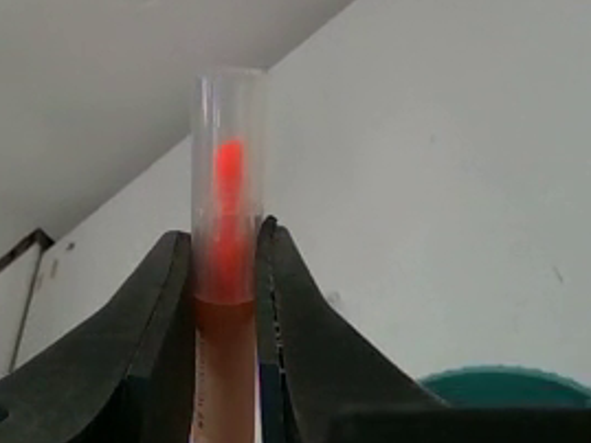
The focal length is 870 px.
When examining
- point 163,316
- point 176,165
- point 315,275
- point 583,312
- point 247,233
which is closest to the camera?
point 163,316

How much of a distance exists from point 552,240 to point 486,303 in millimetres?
41

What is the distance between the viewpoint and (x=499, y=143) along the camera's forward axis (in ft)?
1.523

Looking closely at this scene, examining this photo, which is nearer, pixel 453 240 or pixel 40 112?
pixel 453 240

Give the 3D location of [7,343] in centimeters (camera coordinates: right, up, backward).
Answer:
(-24.6, -10.3, -74.4)

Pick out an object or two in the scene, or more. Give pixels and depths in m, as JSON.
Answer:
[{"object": "pencil", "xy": [222, 347], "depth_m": 0.140}]

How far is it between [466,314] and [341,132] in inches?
8.56

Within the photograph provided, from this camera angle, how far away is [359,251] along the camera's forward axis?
1.603 ft

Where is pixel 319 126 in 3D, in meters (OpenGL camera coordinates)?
(0.017, 0.068, -0.616)

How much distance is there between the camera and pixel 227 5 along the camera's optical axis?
0.750 metres

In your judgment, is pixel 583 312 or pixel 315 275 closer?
pixel 583 312

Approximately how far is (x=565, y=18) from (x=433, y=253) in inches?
6.47

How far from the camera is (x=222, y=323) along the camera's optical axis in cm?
13.9

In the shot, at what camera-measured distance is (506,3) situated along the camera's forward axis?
550mm

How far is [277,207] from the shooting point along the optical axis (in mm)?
585

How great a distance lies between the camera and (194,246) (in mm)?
141

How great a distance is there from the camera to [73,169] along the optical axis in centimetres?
83.7
